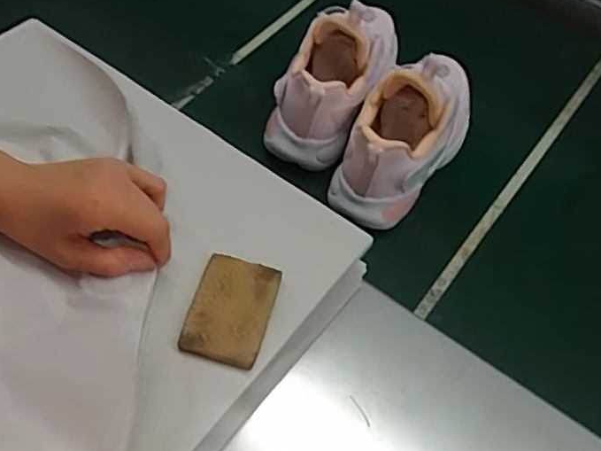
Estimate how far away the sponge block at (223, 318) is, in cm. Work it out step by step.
Edges: (245, 260), (213, 362)
True size parallel to the image plane ≈ 6.9 cm
Size in the image = √((245 - 213)² + (362 - 260)²) = 107 px
Focal length ≈ 570 px
Distance = focal length × true size / size in the image = 570 × 6.9 / 107 = 36.8 cm
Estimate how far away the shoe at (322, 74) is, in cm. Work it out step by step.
Edges: (374, 7), (282, 160)
True size parallel to the image plane ≈ 17.0 cm
Size in the image = √((374 - 282)² + (160 - 7)²) = 179 px
Distance = focal length × true size / size in the image = 570 × 17.0 / 179 = 54.1 cm
